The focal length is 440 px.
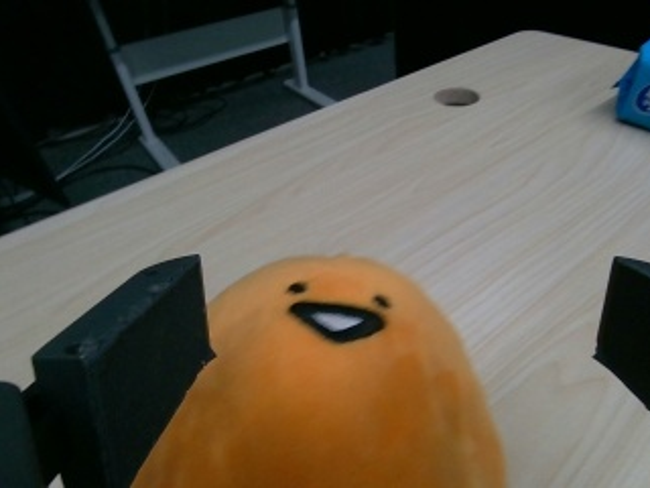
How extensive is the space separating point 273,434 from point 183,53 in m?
2.092

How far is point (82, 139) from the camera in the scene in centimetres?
212.1

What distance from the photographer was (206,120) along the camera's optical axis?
7.036 ft

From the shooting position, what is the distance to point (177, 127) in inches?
83.65

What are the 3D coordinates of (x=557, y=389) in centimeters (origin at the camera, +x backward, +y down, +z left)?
(-21.4, 7.4, -11.8)

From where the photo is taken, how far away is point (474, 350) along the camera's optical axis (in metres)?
0.238

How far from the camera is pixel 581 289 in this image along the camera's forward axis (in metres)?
0.258

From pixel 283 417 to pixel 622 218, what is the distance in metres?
0.299

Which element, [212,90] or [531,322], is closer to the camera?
[531,322]

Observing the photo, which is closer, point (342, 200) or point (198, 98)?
point (342, 200)

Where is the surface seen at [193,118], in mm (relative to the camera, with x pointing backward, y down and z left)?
(-2171, -599, 622)

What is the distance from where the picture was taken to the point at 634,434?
193mm

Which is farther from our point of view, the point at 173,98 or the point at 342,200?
the point at 173,98

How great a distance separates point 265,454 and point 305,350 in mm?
31

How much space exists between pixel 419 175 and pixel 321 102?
72.23 inches

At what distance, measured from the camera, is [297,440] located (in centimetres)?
10.9

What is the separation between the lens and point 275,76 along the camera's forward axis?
2.462 m
